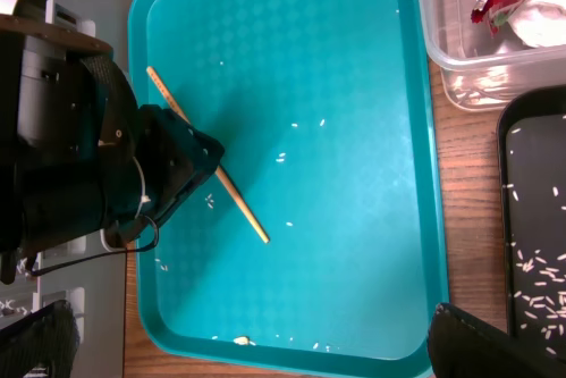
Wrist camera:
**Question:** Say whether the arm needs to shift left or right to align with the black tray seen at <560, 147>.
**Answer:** Going by the photo, right.

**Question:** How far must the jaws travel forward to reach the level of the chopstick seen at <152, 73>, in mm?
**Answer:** 359 mm ahead.

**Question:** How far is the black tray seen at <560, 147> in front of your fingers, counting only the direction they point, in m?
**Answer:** 0.168 m or so.

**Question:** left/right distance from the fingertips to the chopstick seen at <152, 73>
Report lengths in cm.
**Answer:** Estimate: 11.4 cm left.

